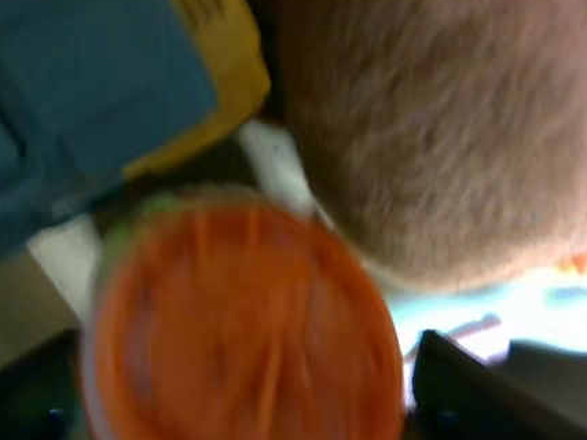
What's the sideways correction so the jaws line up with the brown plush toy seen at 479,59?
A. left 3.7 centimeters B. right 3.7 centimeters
B.
